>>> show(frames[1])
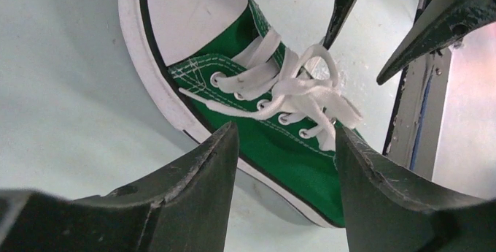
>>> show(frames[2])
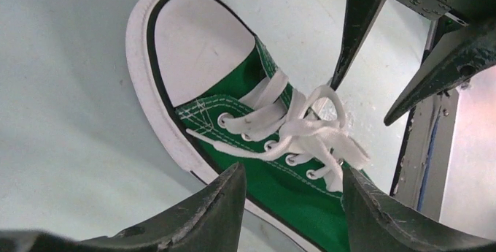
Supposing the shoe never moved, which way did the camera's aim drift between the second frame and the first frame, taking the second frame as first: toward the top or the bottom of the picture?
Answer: the bottom
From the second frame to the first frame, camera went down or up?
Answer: down
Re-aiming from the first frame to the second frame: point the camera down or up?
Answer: up
